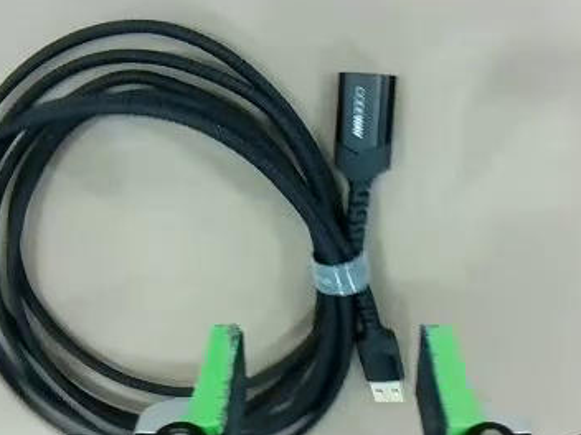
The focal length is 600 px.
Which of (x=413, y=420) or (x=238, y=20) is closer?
(x=238, y=20)

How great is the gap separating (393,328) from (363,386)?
27 mm

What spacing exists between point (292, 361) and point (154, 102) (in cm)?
10.2

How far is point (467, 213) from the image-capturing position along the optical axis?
0.639 ft

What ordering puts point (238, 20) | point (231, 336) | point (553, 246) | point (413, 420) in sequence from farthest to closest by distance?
point (413, 420) → point (553, 246) → point (238, 20) → point (231, 336)

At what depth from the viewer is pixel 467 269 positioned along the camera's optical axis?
20.2 cm

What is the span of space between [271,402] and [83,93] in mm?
128

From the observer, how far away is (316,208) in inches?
7.10

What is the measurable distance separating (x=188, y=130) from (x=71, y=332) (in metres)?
0.092

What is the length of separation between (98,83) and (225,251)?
0.231 ft

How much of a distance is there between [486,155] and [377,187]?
0.038 m

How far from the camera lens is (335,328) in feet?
0.642

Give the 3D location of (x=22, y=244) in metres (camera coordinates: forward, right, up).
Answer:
(0.204, -0.098, -0.010)

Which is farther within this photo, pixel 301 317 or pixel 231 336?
pixel 301 317

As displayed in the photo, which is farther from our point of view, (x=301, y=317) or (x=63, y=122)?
(x=301, y=317)

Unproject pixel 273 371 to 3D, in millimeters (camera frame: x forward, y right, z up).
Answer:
(213, -6, -56)

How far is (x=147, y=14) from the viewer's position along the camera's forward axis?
0.176 metres

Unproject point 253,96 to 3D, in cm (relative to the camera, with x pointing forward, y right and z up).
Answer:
(17.6, -1.1, 3.6)

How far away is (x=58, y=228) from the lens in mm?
201

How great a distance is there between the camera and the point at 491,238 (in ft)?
0.647

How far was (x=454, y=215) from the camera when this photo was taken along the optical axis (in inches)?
7.68

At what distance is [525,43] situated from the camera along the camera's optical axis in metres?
0.175

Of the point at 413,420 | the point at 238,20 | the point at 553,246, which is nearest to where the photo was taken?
the point at 238,20
